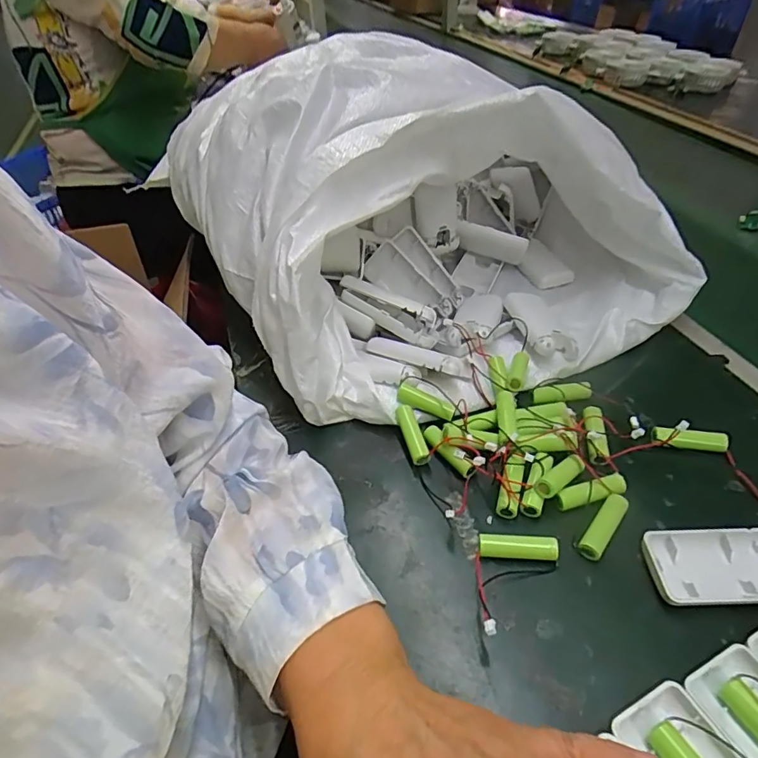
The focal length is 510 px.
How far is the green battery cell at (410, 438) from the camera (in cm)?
39.6
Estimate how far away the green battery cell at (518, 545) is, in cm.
33.0
